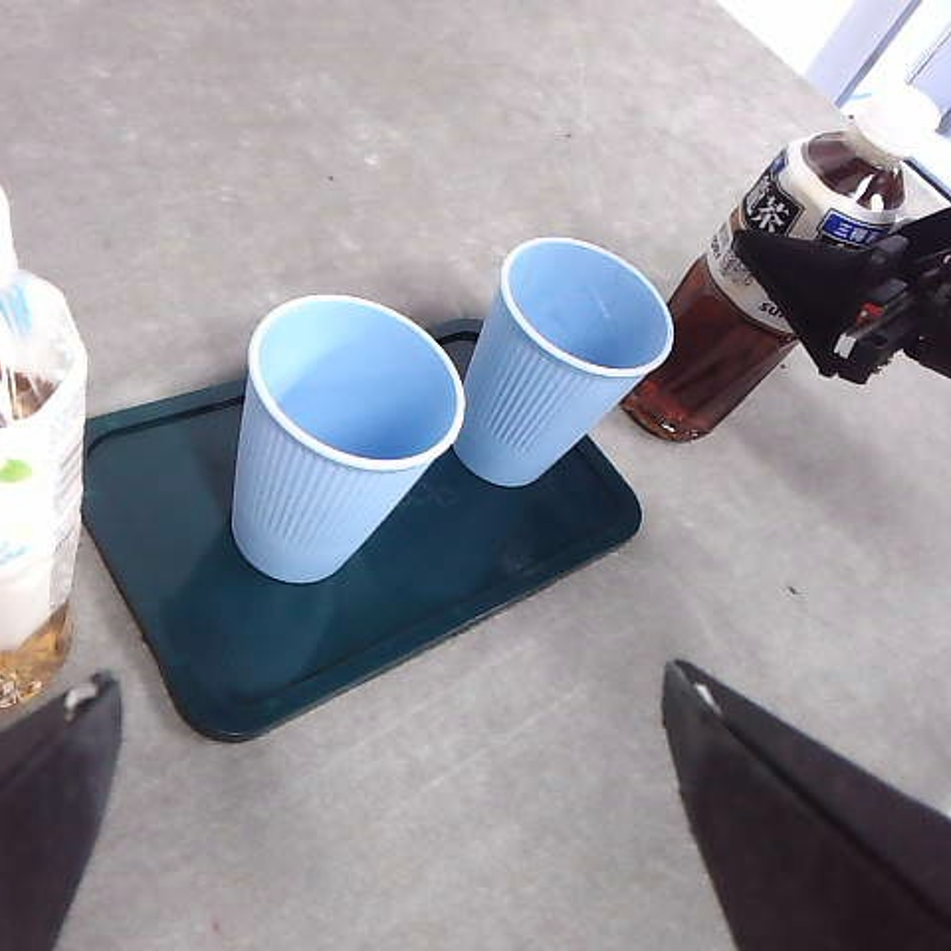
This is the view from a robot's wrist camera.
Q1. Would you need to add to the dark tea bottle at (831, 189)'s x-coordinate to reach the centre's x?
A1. No.

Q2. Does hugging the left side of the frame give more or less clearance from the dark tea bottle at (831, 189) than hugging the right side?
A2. More.

